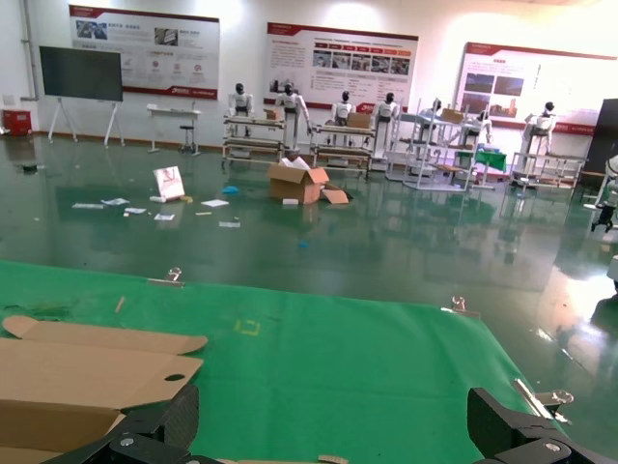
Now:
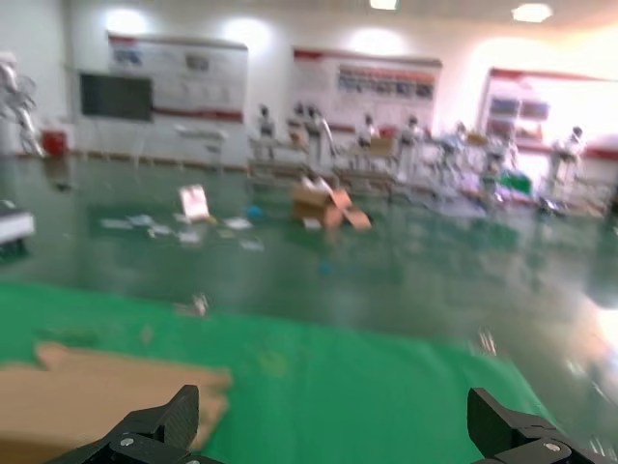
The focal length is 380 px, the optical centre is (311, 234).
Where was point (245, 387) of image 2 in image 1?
[222, 351]
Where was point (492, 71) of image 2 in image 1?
[468, 46]
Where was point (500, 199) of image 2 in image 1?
[475, 174]
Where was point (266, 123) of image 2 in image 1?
[241, 100]
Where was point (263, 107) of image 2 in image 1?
[238, 84]
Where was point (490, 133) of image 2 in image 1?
[465, 109]
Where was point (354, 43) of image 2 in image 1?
[330, 17]
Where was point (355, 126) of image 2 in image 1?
[332, 103]
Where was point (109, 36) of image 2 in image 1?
[70, 8]
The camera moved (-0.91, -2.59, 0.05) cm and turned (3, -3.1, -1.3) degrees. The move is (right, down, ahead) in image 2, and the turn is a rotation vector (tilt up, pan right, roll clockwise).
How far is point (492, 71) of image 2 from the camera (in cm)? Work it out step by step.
Match in image 1: (468, 46)
Lens distortion: small
Without the rotation = (468, 46) rotated by (-3, 3.1, 1.3) degrees = (493, 70)
Shift in x = 493 − 492 = 1 px, too small to triangulate
Depth ≈ 615.2 cm
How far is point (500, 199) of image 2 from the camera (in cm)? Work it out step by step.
Match in image 1: (475, 174)
Lens distortion: small
Without the rotation = (475, 174) rotated by (-3, 3.1, 1.3) degrees = (500, 197)
Shift in y = 197 − 199 = -2 px, too small to triangulate
Depth ≈ 626.4 cm
